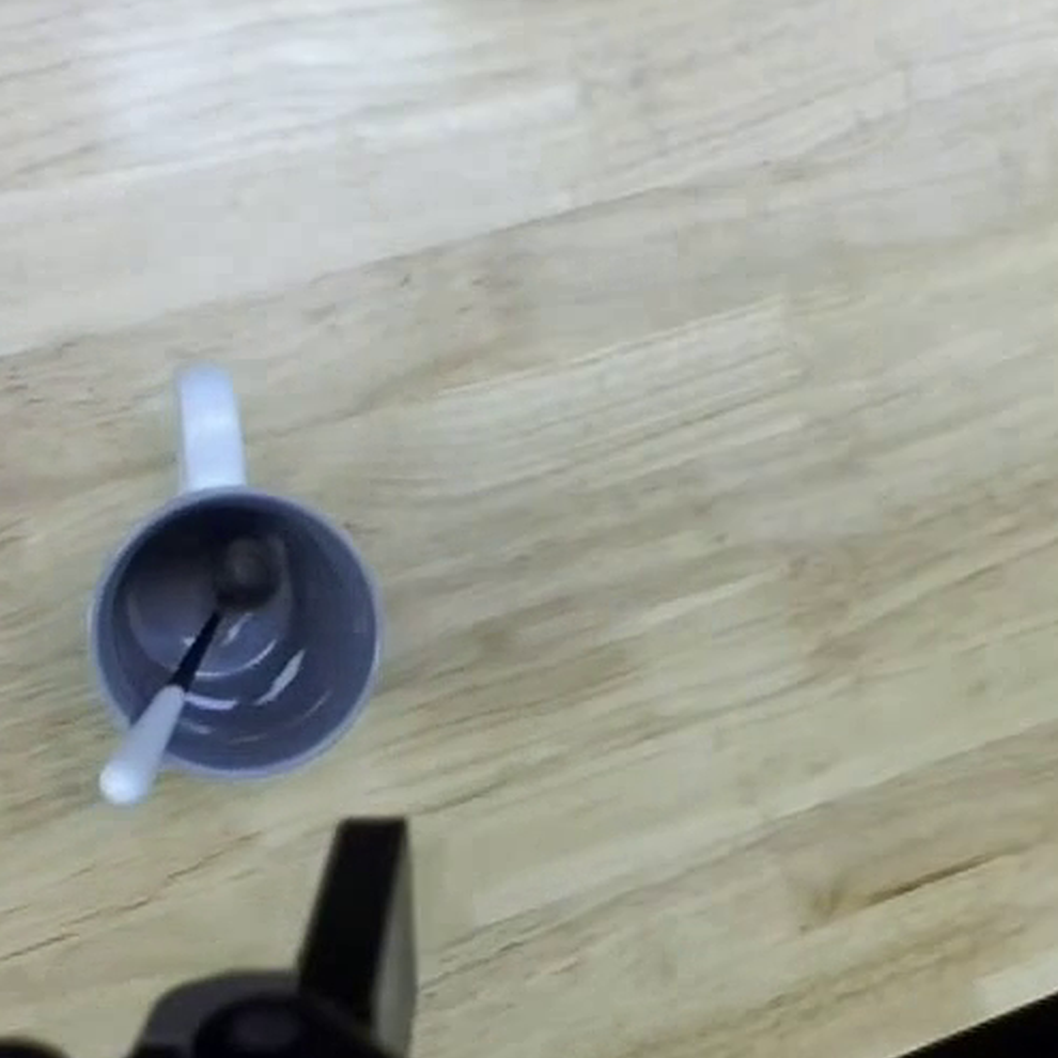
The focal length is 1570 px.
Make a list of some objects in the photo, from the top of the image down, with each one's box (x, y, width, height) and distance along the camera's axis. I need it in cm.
- gray mug: [88, 365, 295, 413]; 54.2 cm
- spoon with white handle: [98, 536, 178, 270]; 54.8 cm

